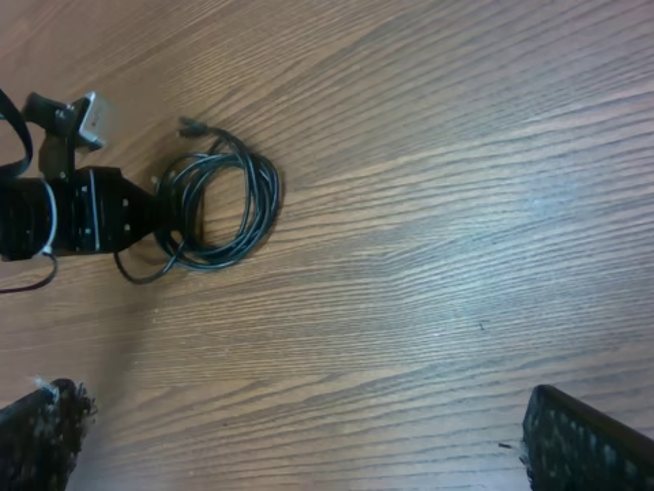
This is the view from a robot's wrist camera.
Prompt: Find the depth of pixel [145, 340].
Options: 157 millimeters | 270 millimeters | 795 millimeters | 463 millimeters
Response: 463 millimeters

Prompt: Estimate the true distance between pixel [590, 330] and pixel [113, 415].
Options: 252 millimeters | 463 millimeters
Response: 463 millimeters

Prompt: hey which is further back, pixel [113, 415] or pixel [555, 280]
Options: pixel [555, 280] | pixel [113, 415]
Response: pixel [113, 415]

Prompt: distance from camera to pixel [221, 329]?
Options: 745 millimeters | 2315 millimeters | 422 millimeters | 1313 millimeters
Response: 422 millimeters

Prompt: need distance pixel [145, 340] to pixel [134, 356]
Options: 120 millimeters | 42 millimeters | 71 millimeters | 25 millimeters
Response: 25 millimeters

Prompt: Report the depth value at pixel [134, 356].
Options: 469 millimeters | 706 millimeters
Response: 469 millimeters

